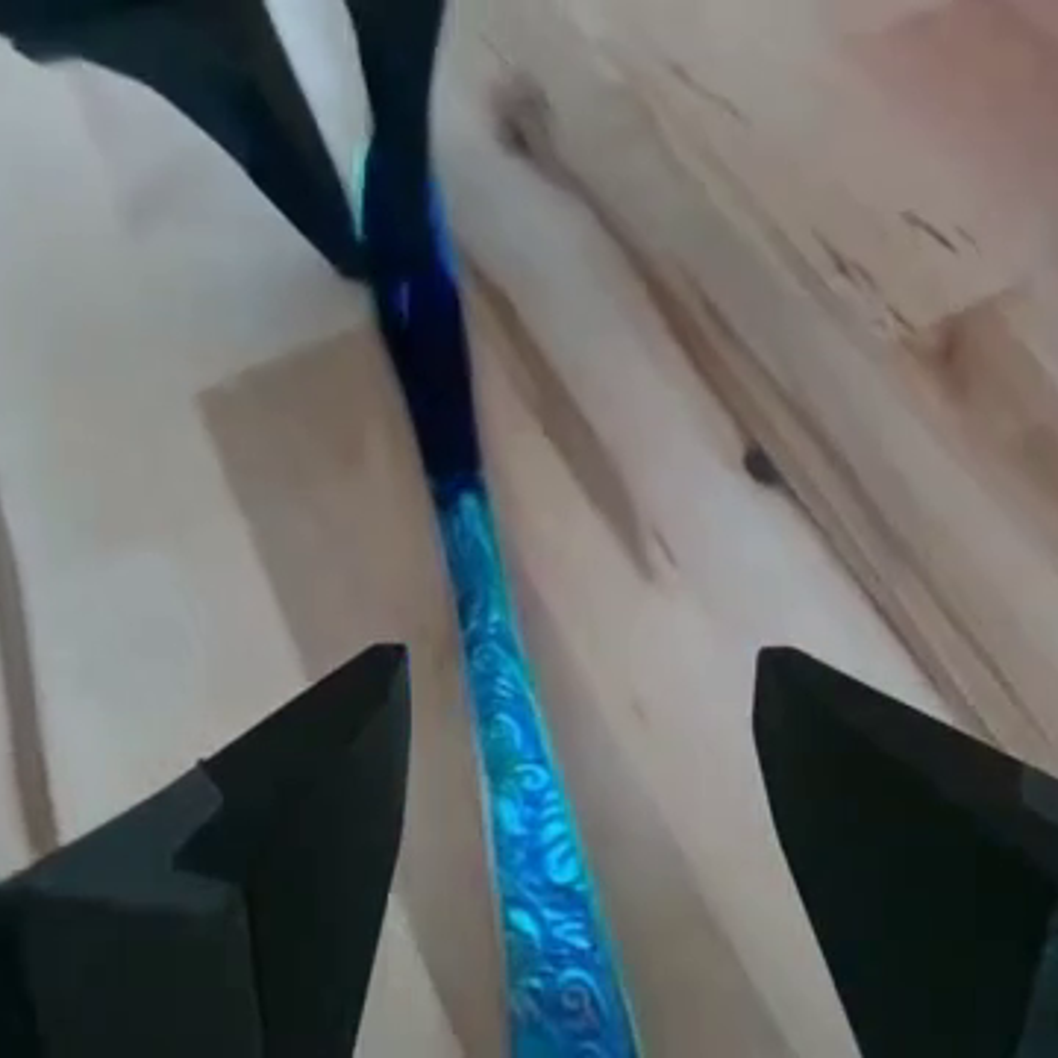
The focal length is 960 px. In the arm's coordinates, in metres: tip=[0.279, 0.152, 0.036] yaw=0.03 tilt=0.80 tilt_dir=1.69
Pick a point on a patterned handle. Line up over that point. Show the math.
Patterned handle: pixel (559, 959)
Spot straight below the gripper: (593, 777)
Offset right in the image: about -0.006 m
Offset up in the image: about -0.028 m
Image right, in the arm's axes = (cos(yaw), sin(yaw)) = (cos(0.03), sin(0.03)) = (1.000, 0.030)
Image up, in the arm's axes = (-sin(yaw), cos(yaw)) = (-0.030, 1.000)
Move = offset right * image right + offset up * image up = -0.006 * (1.000, 0.030) + (-0.028) * (-0.030, 1.000) = (-0.005, -0.028) m
Target = tip + move = (0.279, 0.152) + (-0.005, -0.028) = (0.274, 0.124) m
Distance to move = sqrt((-0.005)^2 + (-0.028)^2) = 0.028 m
Lined up already (within 0.02 m)? 0.028 >= 0.02, so no
